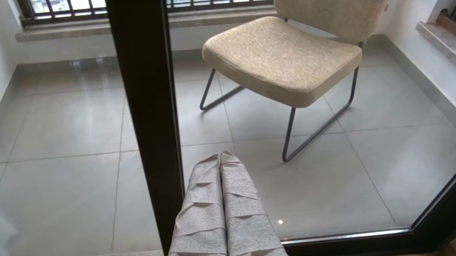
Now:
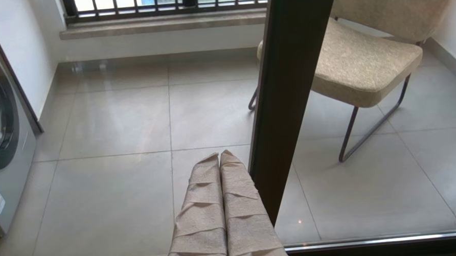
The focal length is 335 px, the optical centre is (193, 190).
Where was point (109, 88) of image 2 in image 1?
[66, 90]
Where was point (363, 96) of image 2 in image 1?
[296, 97]
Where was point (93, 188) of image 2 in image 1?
[38, 190]
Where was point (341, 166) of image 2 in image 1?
[285, 165]
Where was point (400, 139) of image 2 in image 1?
[346, 139]
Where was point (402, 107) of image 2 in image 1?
[352, 106]
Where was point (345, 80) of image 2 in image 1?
[279, 81]
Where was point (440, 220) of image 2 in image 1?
[375, 220]
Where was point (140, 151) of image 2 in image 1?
[89, 152]
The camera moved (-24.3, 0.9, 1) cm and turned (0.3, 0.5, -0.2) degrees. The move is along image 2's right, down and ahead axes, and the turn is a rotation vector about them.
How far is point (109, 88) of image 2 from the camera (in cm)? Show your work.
Same point in image 1: (66, 90)
Lens distortion: small
Without the rotation = (66, 90) rotated by (-0.3, -0.5, 0.2) degrees = (63, 91)
Parallax in x = 63 - 109 = -46 px
Pixels from centre = 63 - 193 = -130 px
Depth = (focal length * move right - pixels from centre * move ahead) / parallax = (335 * (-24.3) - (-130) * 1) / (-46) = (-8140.5 - (-130)) / (-46) = -8010.5 / (-46) = 174.1 cm
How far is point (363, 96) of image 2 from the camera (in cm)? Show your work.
Same point in image 1: (296, 97)
Lens distortion: small
Without the rotation = (296, 97) rotated by (-0.3, -0.5, 0.2) degrees = (293, 99)
Parallax in x = 293 - 363 = -70 px
Pixels from centre = 293 - 193 = 100 px
Depth = (focal length * move right - pixels from centre * move ahead) / parallax = (335 * (-24.3) - 100 * 1) / (-70) = (-8140.5 - 100) / (-70) = -8240.5 / (-70) = 117.7 cm
